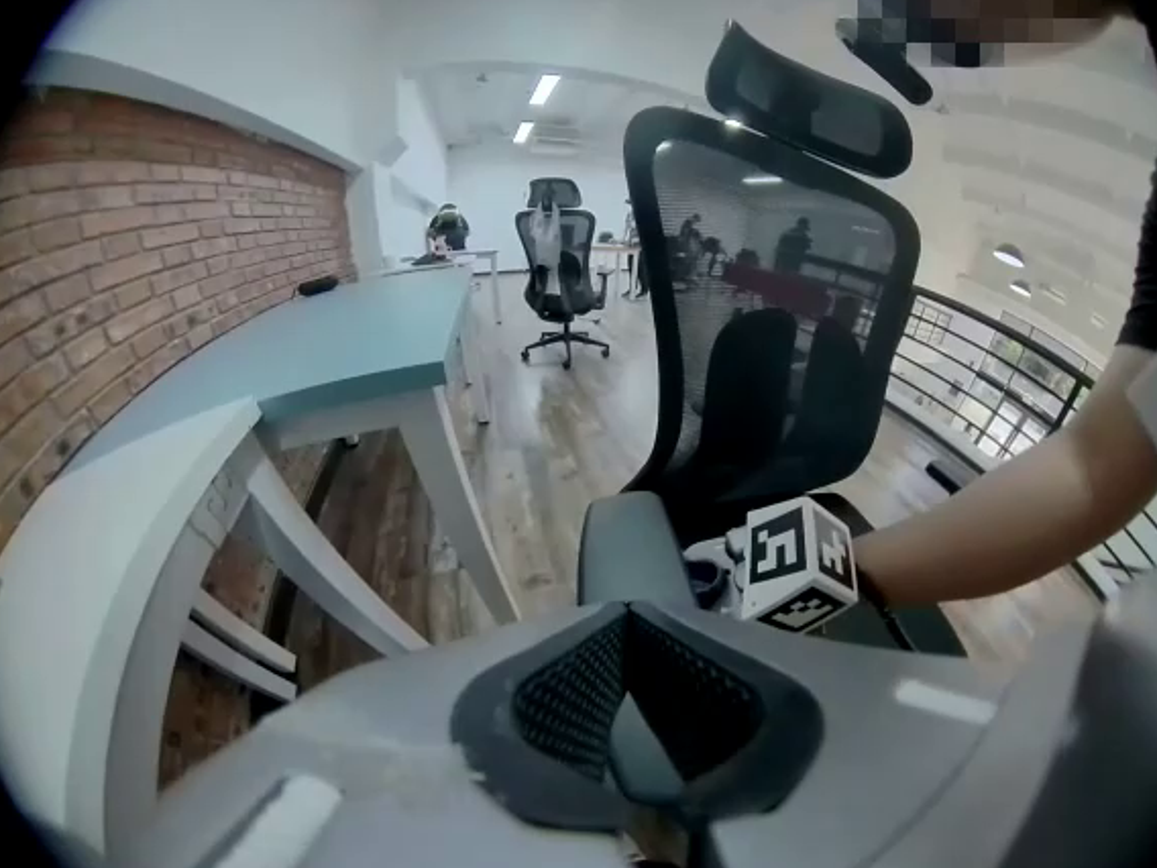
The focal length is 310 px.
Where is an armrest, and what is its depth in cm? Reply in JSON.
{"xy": [628, 551], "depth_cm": 23.5}
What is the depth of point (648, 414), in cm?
170.5
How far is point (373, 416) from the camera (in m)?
0.28
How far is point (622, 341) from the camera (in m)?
2.70
